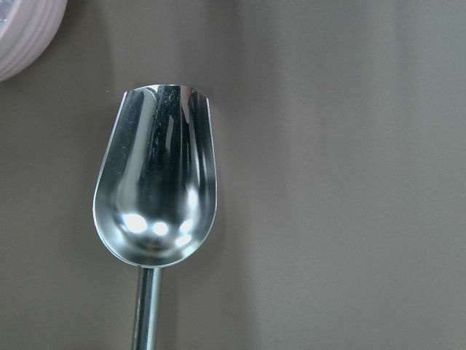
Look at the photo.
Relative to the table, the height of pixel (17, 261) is 0.0 cm.
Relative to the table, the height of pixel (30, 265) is 0.0 cm.
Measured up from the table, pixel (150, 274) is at 4.5 cm.
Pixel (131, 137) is 2.2 cm above the table.
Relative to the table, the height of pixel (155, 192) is 2.6 cm.
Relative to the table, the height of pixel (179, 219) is 2.7 cm.
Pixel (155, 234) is 3.2 cm above the table.
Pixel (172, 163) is 2.1 cm above the table.
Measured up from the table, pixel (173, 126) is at 1.6 cm.
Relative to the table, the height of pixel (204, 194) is 2.1 cm.
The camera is 28.8 cm above the table.
